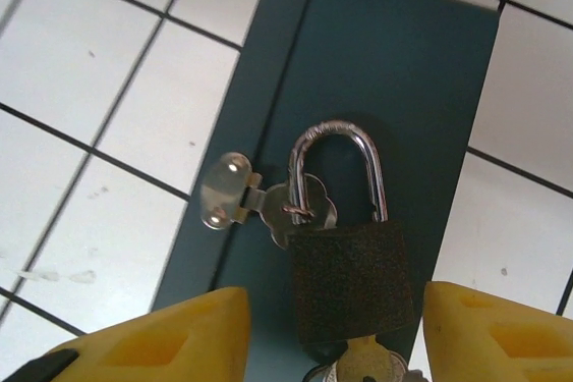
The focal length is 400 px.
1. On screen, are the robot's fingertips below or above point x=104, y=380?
The robot's fingertips appear above point x=104, y=380 in the image.
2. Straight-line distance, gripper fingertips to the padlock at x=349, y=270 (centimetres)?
1.1 cm from the fingertips.
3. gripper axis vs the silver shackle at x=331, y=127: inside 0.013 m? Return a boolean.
false
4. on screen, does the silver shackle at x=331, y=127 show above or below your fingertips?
The silver shackle at x=331, y=127 appears above the fingertips in the image.
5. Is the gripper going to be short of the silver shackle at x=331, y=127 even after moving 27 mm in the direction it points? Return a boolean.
true
